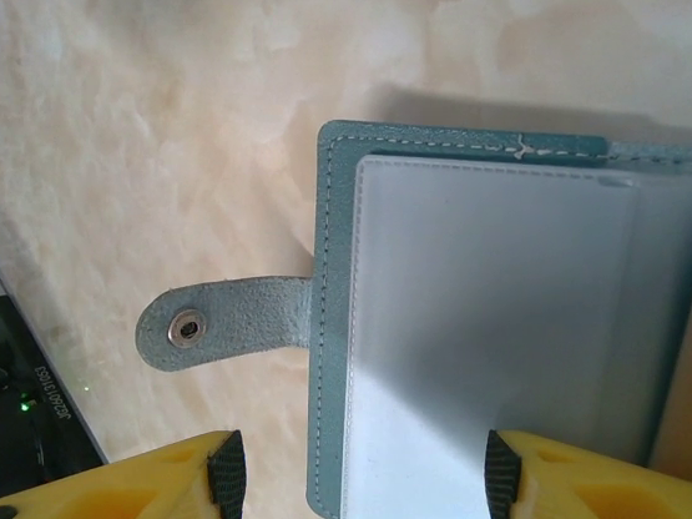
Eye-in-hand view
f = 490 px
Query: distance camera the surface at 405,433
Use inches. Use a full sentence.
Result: From where the picture was taken, the surface at 405,433 is about 4.1 in away.
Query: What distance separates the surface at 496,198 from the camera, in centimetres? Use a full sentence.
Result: Along the camera's viewing axis, the surface at 496,198 is 8.3 cm out.
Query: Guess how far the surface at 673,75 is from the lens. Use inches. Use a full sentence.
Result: From the lens, the surface at 673,75 is about 3.0 in away.
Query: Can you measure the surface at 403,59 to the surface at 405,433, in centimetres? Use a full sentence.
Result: Between the surface at 403,59 and the surface at 405,433, the distance is 8.3 cm.
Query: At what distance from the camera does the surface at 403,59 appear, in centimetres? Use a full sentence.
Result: The surface at 403,59 is at a depth of 11.1 cm.
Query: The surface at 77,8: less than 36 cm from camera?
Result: yep
